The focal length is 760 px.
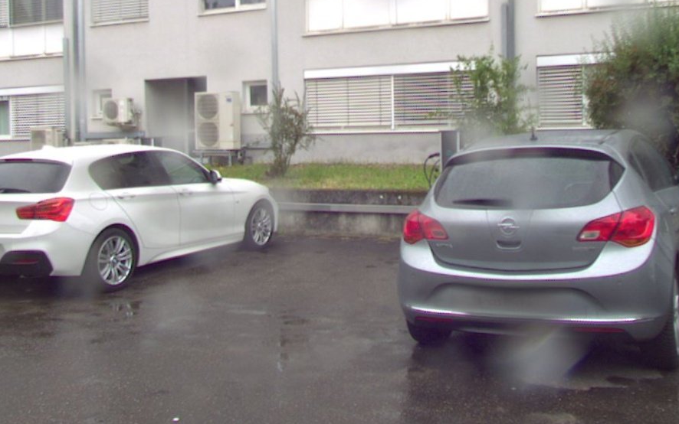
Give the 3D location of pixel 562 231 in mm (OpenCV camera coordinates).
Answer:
(1306, 107, 4512)

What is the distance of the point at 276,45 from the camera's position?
17.3 m

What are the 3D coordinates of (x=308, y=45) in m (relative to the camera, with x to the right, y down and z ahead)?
(-0.70, -3.66, 17.04)

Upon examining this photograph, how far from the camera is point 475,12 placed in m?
15.6

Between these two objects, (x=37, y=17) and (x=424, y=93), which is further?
(x=37, y=17)

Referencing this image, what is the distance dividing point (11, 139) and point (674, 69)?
1788 cm

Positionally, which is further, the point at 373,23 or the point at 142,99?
the point at 142,99

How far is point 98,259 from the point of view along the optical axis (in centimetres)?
732

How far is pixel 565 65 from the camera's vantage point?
14852 millimetres

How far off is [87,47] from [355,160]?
8.22 metres

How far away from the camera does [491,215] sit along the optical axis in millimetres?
4715

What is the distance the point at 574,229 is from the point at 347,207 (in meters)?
6.59

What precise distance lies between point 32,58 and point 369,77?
10178 mm

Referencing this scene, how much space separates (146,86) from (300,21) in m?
4.66

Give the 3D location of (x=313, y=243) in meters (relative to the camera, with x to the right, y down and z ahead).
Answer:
(-0.35, 0.42, 10.43)

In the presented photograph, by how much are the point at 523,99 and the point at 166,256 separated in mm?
8218

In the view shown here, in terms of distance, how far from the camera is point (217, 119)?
57.6 feet

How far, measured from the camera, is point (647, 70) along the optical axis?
10.0 m

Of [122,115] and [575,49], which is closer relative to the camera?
[575,49]

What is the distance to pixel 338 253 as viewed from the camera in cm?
966

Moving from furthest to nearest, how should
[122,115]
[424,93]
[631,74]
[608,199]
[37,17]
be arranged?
1. [37,17]
2. [122,115]
3. [424,93]
4. [631,74]
5. [608,199]

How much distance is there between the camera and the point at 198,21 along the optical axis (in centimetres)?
1824

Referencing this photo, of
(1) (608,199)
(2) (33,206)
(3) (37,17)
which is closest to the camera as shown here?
(1) (608,199)
